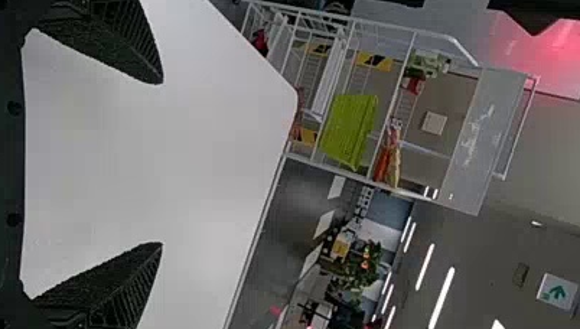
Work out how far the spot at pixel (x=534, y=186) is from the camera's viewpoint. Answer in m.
The depth is 1.816 meters.

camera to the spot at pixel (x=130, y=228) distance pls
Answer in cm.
That's 27.7 centimeters.

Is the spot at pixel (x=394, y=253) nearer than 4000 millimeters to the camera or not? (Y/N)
N

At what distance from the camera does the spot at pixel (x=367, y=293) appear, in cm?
Somewhere near 939.6 centimeters.

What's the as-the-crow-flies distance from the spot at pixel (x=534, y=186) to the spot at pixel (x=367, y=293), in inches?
Around 334.8 inches.

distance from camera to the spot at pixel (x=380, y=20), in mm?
1954 millimeters.

